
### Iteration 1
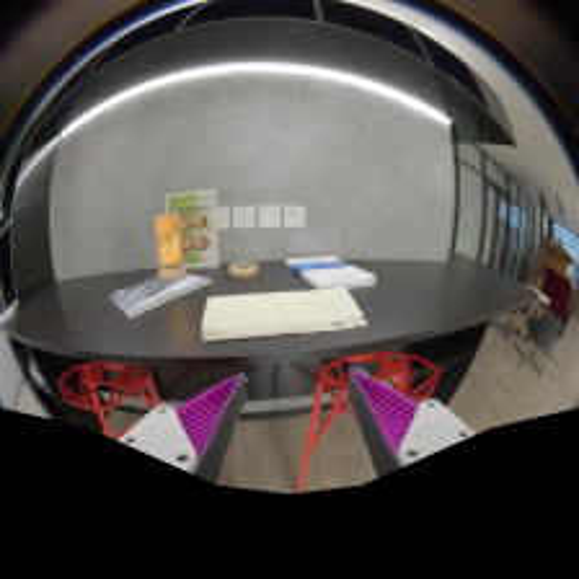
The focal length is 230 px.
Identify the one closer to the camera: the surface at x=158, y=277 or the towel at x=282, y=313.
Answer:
towel at x=282, y=313

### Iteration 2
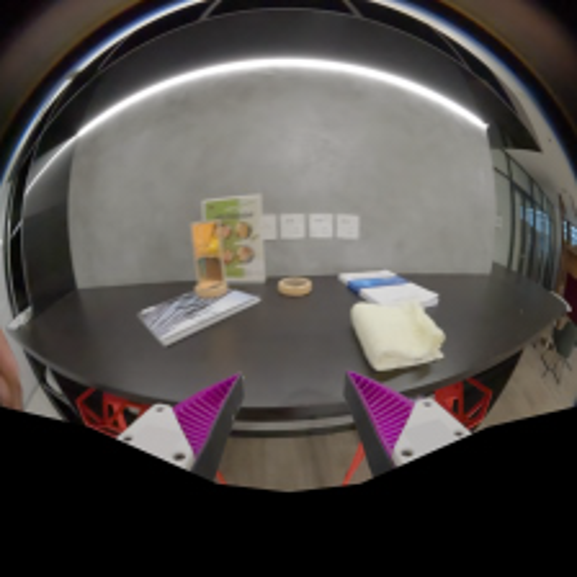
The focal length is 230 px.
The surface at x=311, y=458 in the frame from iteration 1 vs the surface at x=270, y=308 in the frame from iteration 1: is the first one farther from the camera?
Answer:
Yes.
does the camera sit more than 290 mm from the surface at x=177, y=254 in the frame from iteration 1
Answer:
Yes.
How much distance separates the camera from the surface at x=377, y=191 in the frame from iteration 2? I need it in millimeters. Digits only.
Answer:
761
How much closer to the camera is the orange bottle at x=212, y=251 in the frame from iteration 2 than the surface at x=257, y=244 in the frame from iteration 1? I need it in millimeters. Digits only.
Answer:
286
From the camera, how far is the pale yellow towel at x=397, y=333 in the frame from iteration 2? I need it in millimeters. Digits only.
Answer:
390
